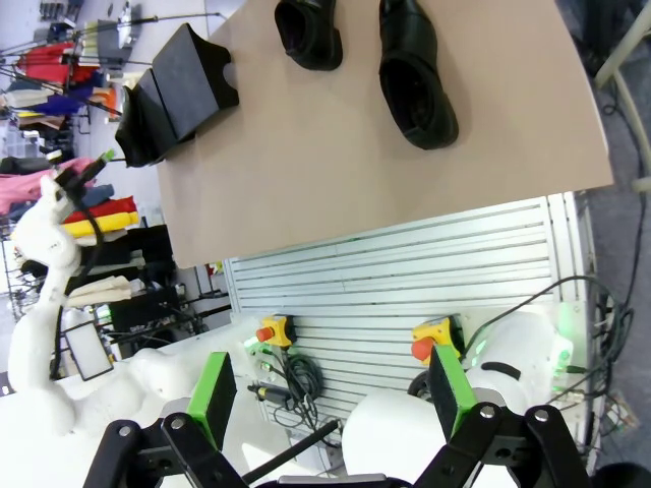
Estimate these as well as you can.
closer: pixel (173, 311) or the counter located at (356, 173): counter located at (356, 173)
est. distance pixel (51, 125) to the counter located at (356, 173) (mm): 5561
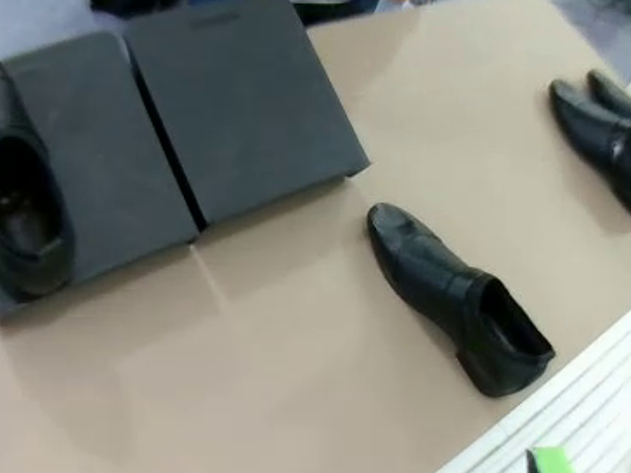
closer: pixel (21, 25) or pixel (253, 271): pixel (253, 271)
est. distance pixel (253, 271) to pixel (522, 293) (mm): 349
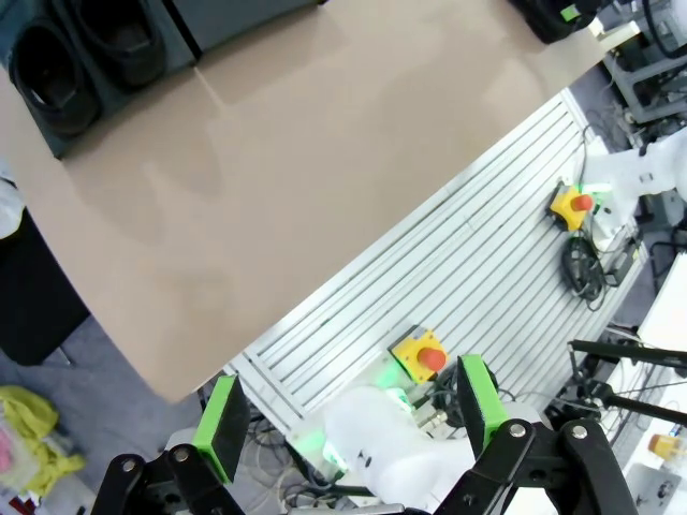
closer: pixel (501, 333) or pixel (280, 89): pixel (280, 89)
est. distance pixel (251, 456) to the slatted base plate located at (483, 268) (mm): 1078
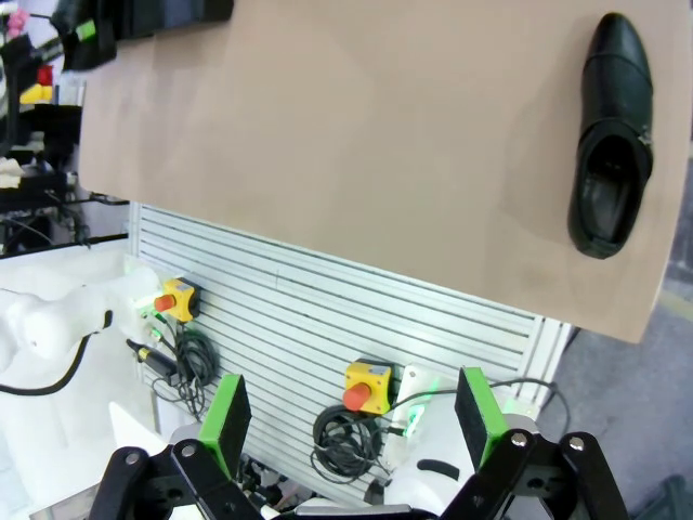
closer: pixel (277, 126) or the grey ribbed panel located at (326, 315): pixel (277, 126)
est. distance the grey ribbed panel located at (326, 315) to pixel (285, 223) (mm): 228
